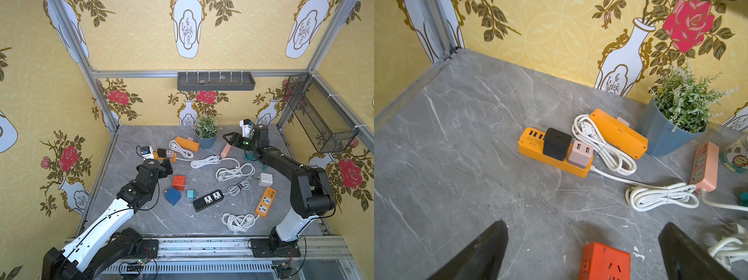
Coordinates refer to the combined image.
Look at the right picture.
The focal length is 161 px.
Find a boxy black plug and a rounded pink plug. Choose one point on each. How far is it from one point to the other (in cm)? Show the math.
Boxy black plug: pixel (557, 143), depth: about 29.0 cm
Rounded pink plug: pixel (580, 155), depth: about 30.1 cm
Gap in the image plane: about 4.6 cm
Depth gap = 30.1 - 29.0 = 1.1 cm
Distance = sqrt(gap in the image plane^2 + depth gap^2) = sqrt(4.6^2 + 1.1^2) = 4.7 cm
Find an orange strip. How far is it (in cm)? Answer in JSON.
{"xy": [529, 147], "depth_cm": 32.8}
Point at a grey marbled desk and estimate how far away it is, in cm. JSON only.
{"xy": [435, 162], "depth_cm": 29.4}
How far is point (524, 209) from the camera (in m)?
0.29
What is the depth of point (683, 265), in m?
0.08
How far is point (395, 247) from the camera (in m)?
0.22
